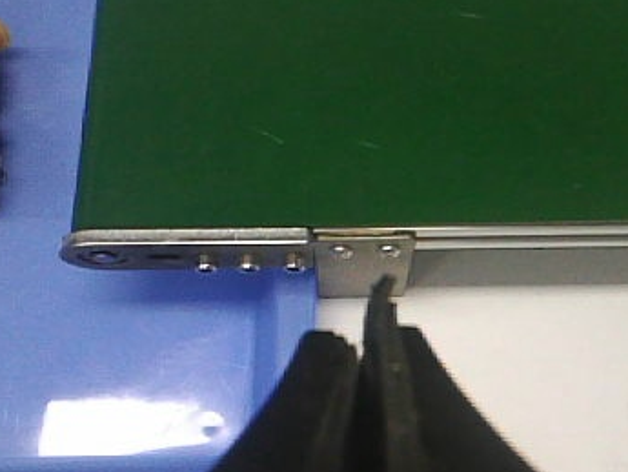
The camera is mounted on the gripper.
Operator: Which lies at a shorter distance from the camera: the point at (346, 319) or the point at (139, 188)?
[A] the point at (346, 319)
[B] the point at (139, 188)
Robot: [B]
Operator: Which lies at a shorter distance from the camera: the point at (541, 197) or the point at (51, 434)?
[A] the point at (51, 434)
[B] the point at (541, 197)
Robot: [B]
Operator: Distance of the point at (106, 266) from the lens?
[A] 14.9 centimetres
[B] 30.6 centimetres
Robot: [B]
